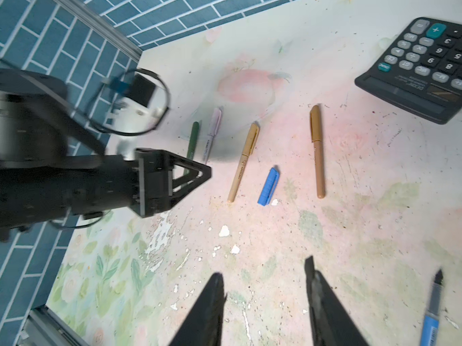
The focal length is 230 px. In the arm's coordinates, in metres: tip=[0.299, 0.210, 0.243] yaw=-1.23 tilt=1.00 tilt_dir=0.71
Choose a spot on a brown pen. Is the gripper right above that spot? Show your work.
Brown pen: at (316, 126)
Spot straight below the gripper: (354, 272)
Offset right in the image ≈ -0.020 m
Offset up in the image ≈ 0.192 m
Image right, in the arm's axes = (cos(yaw), sin(yaw)) = (cos(-1.23), sin(-1.23)) = (0.334, -0.942)
Image up, in the arm's axes = (-sin(yaw), cos(yaw)) = (0.942, 0.334)
Move = offset right × image right + offset up × image up = -0.020 × (0.334, -0.942) + 0.192 × (0.942, 0.334) = (0.174, 0.083) m
New position = tip + move = (0.299, 0.210) + (0.174, 0.083) = (0.473, 0.293) m
Distance to move = √(0.174² + 0.083²) = 0.193 m
Lined up (within 0.02 m)? 0.193 ≥ 0.02, so no
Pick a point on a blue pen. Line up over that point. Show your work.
Blue pen: at (273, 175)
Spot straight below the gripper: (354, 272)
Offset right in the image ≈ -0.097 m
Offset up in the image ≈ 0.129 m
Image right, in the arm's axes = (cos(yaw), sin(yaw)) = (cos(-1.23), sin(-1.23)) = (0.334, -0.942)
Image up, in the arm's axes = (-sin(yaw), cos(yaw)) = (0.942, 0.334)
Move = offset right × image right + offset up × image up = -0.097 × (0.334, -0.942) + 0.129 × (0.942, 0.334) = (0.089, 0.134) m
New position = tip + move = (0.299, 0.210) + (0.089, 0.134) = (0.388, 0.344) m
Distance to move = √(0.089² + 0.134²) = 0.161 m
Lined up already (within 0.02 m)? 0.161 ≥ 0.02, so no
